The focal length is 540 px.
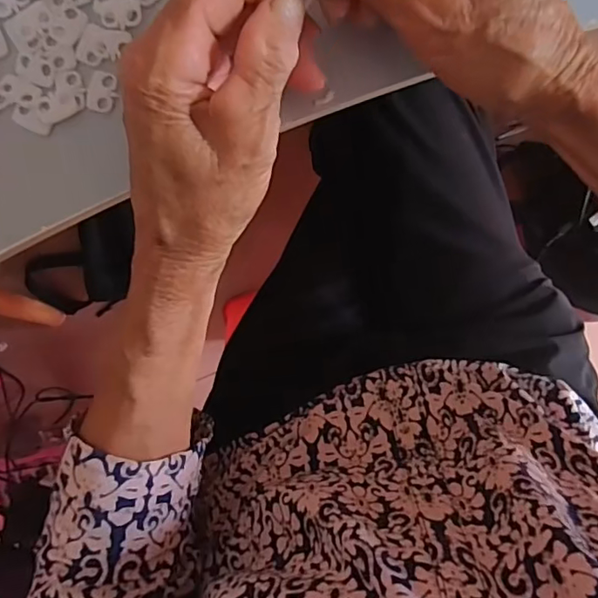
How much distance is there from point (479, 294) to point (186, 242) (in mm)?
257

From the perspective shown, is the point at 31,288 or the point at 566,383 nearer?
the point at 566,383

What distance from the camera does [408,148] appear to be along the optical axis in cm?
40.2

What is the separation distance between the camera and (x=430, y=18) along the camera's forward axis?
185mm

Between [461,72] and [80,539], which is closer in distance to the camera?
[461,72]

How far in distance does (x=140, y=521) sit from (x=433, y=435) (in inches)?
6.83

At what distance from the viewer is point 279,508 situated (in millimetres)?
298

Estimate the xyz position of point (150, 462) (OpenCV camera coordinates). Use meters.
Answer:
(-0.071, 0.077, 0.261)

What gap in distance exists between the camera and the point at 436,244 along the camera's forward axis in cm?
40.2

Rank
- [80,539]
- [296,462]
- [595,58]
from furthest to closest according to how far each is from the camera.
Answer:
[296,462] > [80,539] > [595,58]

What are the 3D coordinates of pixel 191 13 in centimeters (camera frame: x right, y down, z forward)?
(-3.6, -9.6, 17.7)

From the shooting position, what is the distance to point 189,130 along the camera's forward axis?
0.19 m

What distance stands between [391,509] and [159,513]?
0.12 metres

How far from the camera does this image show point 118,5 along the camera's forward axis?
239 mm

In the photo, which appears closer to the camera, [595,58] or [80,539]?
[595,58]

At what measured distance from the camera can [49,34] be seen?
0.24 m

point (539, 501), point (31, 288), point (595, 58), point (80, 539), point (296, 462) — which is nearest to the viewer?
point (595, 58)

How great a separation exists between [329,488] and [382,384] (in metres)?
0.08

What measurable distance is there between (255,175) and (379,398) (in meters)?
0.20

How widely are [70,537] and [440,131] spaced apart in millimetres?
358

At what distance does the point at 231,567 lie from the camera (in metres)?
0.31

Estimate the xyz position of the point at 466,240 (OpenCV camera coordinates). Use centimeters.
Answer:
(12.5, -4.5, 39.8)

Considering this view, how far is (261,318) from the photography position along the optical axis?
0.47 metres
